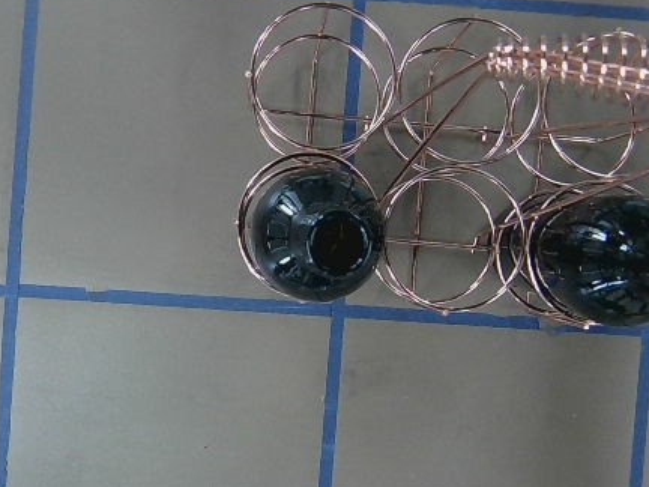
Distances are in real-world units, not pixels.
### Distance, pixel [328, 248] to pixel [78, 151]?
Around 31.4 cm.

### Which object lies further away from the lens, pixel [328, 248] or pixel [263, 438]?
It's pixel [263, 438].

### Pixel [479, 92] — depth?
Roughly 53.4 cm.

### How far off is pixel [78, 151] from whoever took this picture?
Looks like 51.1 cm.

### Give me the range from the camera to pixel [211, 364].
Close to 51.4 cm.

